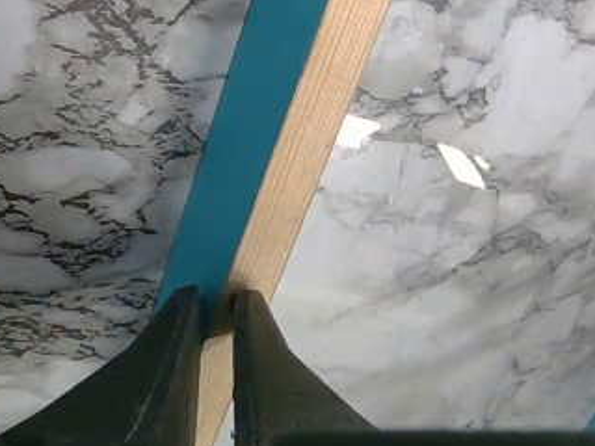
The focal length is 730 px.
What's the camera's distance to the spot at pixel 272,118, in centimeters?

13.7

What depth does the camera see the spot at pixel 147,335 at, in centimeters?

11.6

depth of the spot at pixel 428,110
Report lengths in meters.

0.184

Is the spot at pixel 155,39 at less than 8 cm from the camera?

no

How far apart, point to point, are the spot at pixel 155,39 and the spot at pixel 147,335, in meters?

0.052

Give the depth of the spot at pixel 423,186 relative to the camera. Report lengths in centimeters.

20.0

